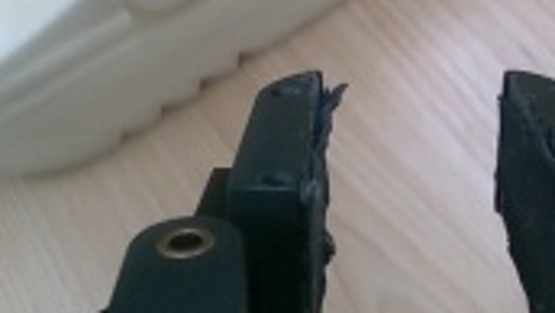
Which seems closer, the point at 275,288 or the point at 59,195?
the point at 275,288

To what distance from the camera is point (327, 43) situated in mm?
234

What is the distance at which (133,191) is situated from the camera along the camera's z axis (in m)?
0.24

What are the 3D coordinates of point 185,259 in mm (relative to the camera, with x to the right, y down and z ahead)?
(-9, 10, 72)

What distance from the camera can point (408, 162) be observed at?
209mm

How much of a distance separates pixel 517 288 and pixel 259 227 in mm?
129

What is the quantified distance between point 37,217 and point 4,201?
0.02m

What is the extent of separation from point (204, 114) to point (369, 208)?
2.63 inches

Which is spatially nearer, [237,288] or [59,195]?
[237,288]

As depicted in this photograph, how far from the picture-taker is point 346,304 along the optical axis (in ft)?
0.65

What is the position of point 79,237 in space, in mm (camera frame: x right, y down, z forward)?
(-62, 25, 236)

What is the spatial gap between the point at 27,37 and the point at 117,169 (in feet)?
0.19

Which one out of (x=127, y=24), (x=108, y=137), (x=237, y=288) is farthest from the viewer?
(x=108, y=137)

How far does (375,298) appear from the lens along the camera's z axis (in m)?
0.20

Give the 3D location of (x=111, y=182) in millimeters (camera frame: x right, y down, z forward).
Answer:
(-54, 8, 240)

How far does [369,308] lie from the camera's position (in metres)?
0.20

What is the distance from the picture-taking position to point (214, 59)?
23.1 centimetres

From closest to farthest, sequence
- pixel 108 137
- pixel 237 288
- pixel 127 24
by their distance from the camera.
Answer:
1. pixel 237 288
2. pixel 127 24
3. pixel 108 137

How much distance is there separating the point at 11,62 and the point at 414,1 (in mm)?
125

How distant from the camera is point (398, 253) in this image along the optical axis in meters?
0.20

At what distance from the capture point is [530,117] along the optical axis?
0.09m
